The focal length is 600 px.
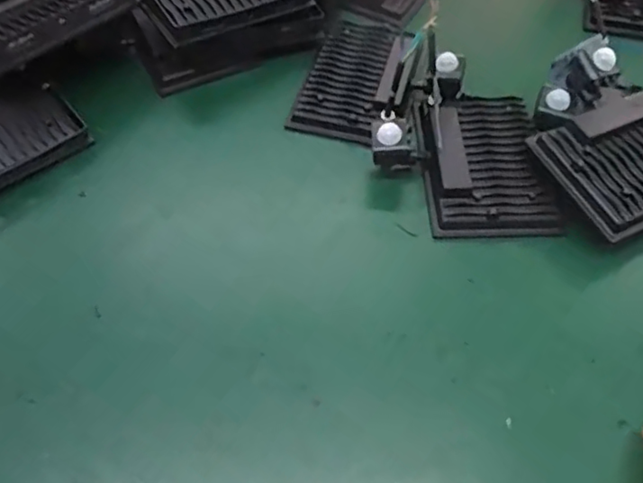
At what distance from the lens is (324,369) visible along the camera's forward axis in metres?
0.504

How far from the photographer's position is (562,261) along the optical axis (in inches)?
22.72

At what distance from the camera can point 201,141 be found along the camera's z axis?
0.663 m

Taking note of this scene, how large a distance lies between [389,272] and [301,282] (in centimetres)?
8.3

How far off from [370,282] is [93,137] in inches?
13.35

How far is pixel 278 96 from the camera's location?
0.692 metres

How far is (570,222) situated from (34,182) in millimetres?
540

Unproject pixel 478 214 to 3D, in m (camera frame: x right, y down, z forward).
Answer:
(0.151, -0.026, 0.578)

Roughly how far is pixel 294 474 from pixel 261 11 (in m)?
0.490

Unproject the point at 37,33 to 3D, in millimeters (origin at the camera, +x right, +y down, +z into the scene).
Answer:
(-284, -208, 600)

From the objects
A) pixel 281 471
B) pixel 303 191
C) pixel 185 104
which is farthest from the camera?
pixel 185 104

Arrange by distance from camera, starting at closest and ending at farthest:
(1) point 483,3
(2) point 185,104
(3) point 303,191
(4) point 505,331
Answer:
(4) point 505,331
(3) point 303,191
(2) point 185,104
(1) point 483,3

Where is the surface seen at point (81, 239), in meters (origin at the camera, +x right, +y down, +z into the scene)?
(-0.238, -0.002, 0.593)

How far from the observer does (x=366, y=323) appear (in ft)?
1.727

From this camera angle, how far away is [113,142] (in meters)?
0.648

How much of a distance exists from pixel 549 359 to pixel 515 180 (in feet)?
0.578

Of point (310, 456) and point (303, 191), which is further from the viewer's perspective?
point (303, 191)

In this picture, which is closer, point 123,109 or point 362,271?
point 362,271

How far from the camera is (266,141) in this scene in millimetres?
662

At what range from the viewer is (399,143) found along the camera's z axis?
0.582 meters

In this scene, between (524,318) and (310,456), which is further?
(524,318)

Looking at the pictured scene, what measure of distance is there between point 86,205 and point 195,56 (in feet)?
0.713

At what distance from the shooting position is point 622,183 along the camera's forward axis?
0.549m
